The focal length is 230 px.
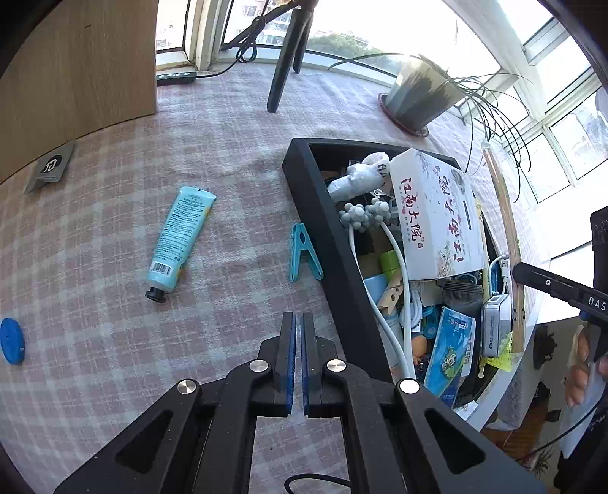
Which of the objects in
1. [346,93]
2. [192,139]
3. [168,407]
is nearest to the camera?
[168,407]

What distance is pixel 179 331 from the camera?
0.14 metres

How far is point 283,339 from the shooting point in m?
0.09

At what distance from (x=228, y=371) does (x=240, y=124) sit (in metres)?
0.23

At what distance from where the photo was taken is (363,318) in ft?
0.51

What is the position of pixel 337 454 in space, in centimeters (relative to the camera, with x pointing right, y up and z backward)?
(3.2, -17.2, -14.7)

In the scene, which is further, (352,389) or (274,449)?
(274,449)

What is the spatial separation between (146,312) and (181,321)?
0.03 meters

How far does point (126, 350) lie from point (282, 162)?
20.9cm

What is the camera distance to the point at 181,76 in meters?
0.20

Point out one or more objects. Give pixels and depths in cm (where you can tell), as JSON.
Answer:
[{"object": "potted plant", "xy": [421, 94], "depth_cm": 31.1}, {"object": "blue clothes peg", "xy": [296, 250], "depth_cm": 18.7}, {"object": "tray", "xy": [326, 228]}, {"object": "wooden board", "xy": [75, 76]}, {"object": "grey packet", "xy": [51, 167]}, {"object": "blue tape measure", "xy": [11, 345]}]

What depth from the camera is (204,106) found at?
0.20 metres

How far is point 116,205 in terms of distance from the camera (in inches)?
5.62

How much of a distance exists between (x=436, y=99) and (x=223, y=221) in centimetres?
40.9

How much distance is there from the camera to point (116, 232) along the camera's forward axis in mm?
138

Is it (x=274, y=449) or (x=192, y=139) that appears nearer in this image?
(x=274, y=449)

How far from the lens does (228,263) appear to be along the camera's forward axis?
6.58 inches

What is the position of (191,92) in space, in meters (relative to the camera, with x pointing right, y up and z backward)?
(-0.127, 0.191, -0.201)
